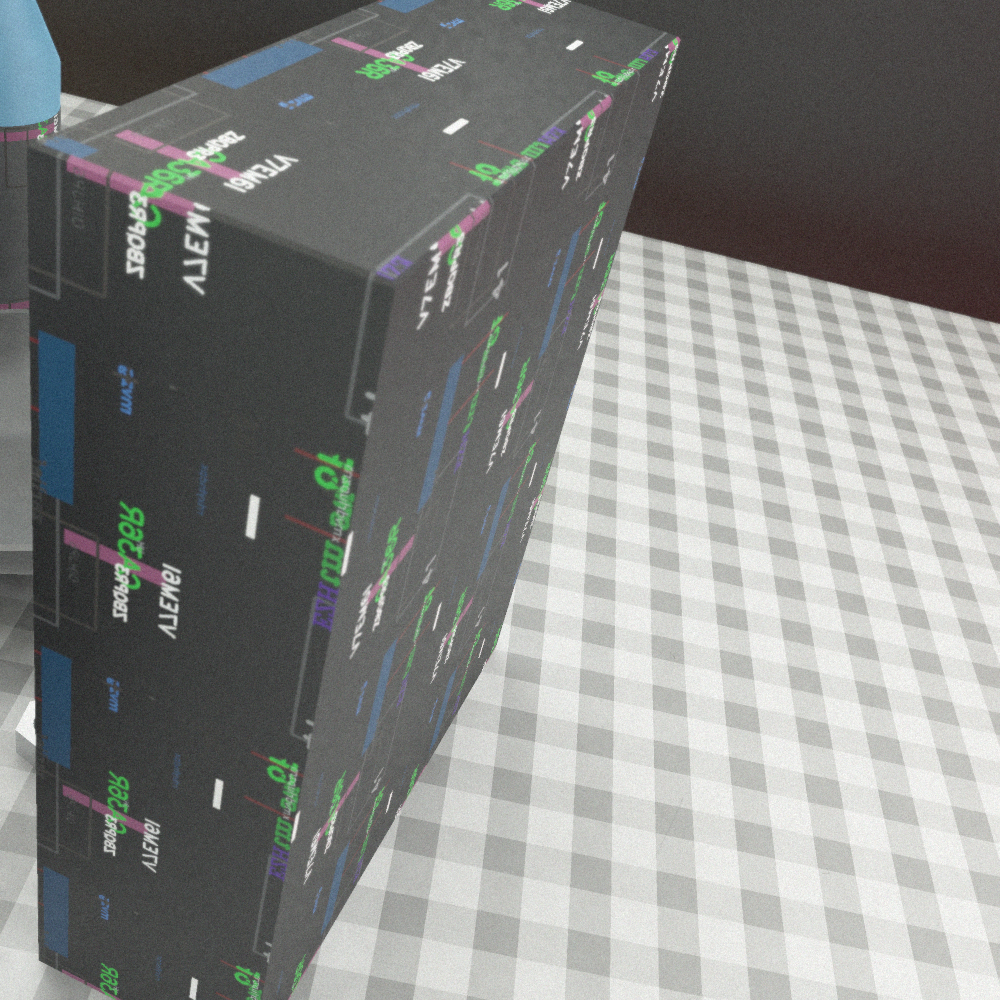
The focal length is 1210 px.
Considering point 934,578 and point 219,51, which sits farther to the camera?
point 219,51

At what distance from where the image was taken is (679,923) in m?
0.357

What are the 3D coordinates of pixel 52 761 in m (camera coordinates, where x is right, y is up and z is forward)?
(-0.095, -0.056, 0.257)

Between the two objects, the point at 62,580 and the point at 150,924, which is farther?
the point at 150,924

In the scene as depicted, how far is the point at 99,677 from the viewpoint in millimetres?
237

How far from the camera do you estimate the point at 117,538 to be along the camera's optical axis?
0.214 meters

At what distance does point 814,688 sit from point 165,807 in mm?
275

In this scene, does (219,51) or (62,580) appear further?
(219,51)

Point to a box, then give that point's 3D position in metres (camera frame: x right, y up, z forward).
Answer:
(297, 453), at (-0.032, 0.007, 0.189)

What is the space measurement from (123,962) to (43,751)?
0.067m

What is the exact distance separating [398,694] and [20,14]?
0.995 feet

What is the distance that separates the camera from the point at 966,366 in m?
0.705

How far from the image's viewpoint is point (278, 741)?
0.745 feet

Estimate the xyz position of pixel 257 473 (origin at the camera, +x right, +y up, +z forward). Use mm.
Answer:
(-39, 4, 195)

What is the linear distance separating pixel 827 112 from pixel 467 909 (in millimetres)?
628

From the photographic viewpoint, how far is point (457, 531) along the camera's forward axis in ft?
0.916

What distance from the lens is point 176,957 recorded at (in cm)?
28.0

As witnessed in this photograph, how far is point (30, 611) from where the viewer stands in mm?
397
